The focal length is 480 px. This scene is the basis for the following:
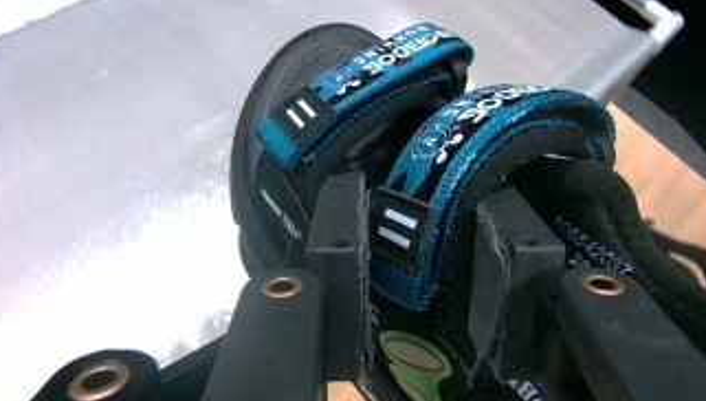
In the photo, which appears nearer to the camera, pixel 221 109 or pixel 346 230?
pixel 346 230

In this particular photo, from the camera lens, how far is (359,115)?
12.1 centimetres

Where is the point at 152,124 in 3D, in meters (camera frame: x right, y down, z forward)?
(-0.103, -0.039, 0.255)

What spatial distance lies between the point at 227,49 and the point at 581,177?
9.07 inches

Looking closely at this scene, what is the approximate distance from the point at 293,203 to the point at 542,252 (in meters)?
0.066

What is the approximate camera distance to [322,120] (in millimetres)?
118

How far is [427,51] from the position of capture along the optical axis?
12.4 cm

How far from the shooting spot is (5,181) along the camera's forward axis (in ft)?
0.774

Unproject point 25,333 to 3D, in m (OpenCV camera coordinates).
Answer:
(-0.136, 0.056, 0.204)

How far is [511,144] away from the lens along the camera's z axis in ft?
0.317

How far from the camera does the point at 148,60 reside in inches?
10.77

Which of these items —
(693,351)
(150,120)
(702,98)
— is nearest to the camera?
(693,351)

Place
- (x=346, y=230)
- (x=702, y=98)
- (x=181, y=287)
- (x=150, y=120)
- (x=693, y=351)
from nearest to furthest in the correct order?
(x=693, y=351)
(x=346, y=230)
(x=181, y=287)
(x=150, y=120)
(x=702, y=98)

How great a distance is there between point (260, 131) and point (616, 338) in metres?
0.100

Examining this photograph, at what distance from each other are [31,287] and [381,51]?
0.613ft

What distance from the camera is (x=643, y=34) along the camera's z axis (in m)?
0.322

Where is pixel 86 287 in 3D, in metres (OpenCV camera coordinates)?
(-0.116, 0.038, 0.214)

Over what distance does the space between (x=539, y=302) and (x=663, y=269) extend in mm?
30

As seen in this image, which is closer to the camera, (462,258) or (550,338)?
(550,338)

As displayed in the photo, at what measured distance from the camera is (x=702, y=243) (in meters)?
0.472

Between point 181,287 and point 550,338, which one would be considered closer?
point 550,338

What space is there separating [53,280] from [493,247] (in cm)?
20.5

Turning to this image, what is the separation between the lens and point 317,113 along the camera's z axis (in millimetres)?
120
